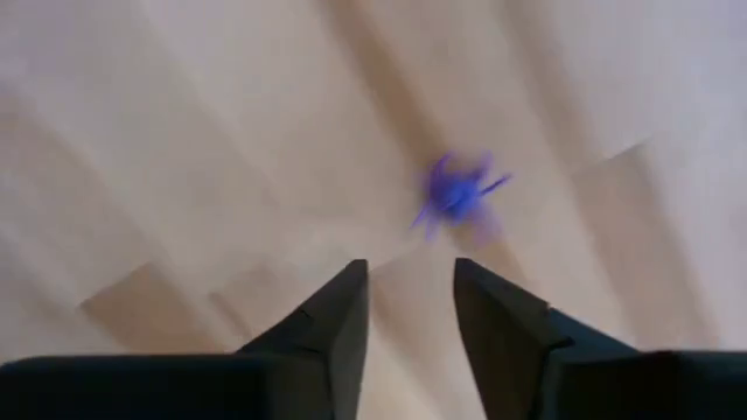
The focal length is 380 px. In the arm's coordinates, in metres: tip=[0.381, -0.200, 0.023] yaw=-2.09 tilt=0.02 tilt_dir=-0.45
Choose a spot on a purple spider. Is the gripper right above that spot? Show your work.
Purple spider: at (455, 193)
Going straight down, the gripper lands at: (410, 237)
Error right in the picture ≈ 0.015 m
Error up in the picture ≈ 0.016 m
Picture right, in the arm's axes = (cos(yaw), sin(yaw)) = (cos(-2.09), sin(-2.09)) = (-0.496, -0.868)
Picture up, in the arm's axes = (-sin(yaw), cos(yaw)) = (0.868, -0.496)
Move = error right × picture right + error up × picture up = 0.015 × (-0.496, -0.868) + 0.016 × (0.868, -0.496) = (0.006, -0.021) m
Goal = tip + move = (0.381, -0.200) + (0.006, -0.021) = (0.387, -0.221) m
Length of the move = √(0.006² + (-0.021)²) = 0.022 m
Lined up (within 0.02 m)? 0.022 ≥ 0.02, so no
